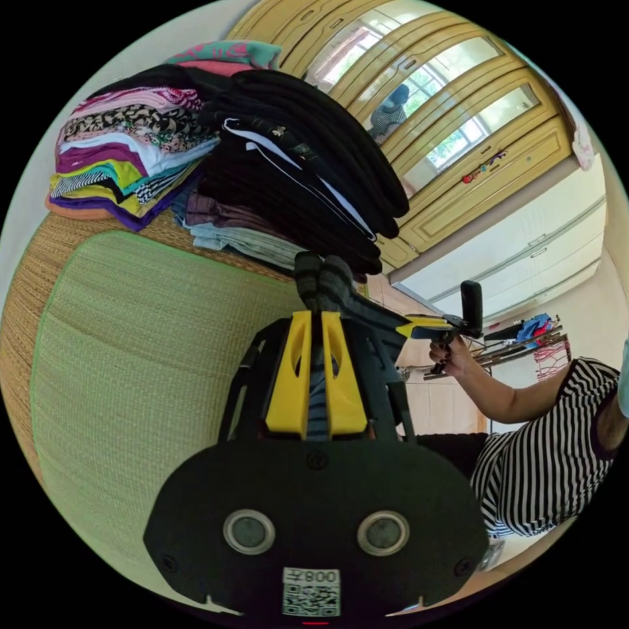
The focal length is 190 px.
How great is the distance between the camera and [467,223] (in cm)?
110.6

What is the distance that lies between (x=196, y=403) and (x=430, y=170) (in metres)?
1.519

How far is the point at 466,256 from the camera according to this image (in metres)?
1.294

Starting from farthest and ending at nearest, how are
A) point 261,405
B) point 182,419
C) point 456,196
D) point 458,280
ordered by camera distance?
point 458,280, point 456,196, point 182,419, point 261,405

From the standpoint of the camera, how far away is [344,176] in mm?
258

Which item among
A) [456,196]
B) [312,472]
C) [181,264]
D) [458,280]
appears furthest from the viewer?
[458,280]

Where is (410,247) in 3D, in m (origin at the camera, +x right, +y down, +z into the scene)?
(0.848, -0.598, 1.472)

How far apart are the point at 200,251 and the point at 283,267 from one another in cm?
18.9

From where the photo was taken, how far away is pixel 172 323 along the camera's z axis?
0.271 meters

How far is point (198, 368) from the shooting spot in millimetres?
270

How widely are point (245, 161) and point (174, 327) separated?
0.978 feet

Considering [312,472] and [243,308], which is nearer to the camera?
[312,472]

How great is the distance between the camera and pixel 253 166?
0.763ft

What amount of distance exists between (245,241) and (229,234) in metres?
0.034

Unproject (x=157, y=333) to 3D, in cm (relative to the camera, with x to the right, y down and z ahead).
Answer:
(-26.9, 3.0, 25.1)

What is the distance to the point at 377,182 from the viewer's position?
10.72 inches

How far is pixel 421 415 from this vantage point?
4.664 ft

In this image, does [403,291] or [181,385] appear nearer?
[181,385]

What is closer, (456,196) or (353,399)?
(353,399)

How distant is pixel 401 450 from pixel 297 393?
4.5 centimetres

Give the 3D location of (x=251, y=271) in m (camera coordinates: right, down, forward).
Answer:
(-0.139, -0.097, 0.394)

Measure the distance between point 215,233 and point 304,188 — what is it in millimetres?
185

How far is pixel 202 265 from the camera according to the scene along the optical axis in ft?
1.099
